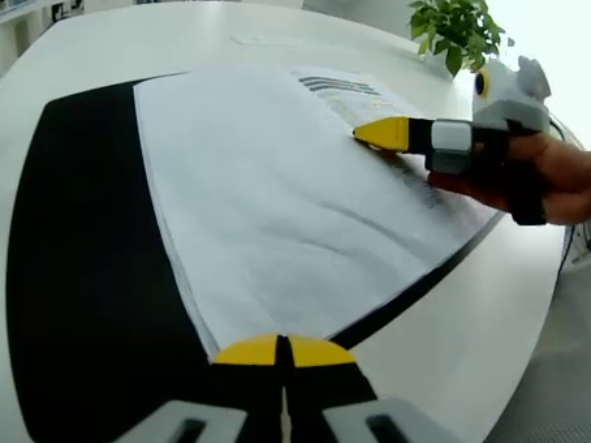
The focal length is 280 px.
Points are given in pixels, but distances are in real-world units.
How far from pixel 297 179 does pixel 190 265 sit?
0.097 metres

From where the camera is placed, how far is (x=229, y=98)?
248 mm

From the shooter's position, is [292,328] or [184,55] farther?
[184,55]

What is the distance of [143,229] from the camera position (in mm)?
140

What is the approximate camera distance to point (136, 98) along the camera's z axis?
220 millimetres

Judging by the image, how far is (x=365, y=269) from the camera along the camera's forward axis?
0.159 metres

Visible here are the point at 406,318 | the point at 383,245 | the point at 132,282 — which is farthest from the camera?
the point at 383,245

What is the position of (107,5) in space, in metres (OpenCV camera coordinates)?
(-1.349, -1.563, 1.156)

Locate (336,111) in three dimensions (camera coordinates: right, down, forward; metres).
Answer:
(0.045, -0.117, 0.274)

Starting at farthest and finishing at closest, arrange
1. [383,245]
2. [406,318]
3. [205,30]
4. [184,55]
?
[205,30]
[184,55]
[383,245]
[406,318]

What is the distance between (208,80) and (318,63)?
217 millimetres

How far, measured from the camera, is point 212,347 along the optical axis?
0.113 m

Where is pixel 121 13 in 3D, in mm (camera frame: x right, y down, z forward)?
(-483, -584, 486)

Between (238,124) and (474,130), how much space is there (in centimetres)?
19.3

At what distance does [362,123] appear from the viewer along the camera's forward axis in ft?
0.888

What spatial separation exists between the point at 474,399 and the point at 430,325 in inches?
2.60

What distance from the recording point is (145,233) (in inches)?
5.48

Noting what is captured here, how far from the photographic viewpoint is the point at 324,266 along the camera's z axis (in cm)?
15.4

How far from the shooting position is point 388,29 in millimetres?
2176

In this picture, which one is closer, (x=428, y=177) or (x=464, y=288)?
(x=464, y=288)

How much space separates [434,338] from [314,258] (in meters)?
0.093

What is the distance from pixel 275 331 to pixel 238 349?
0.114 feet
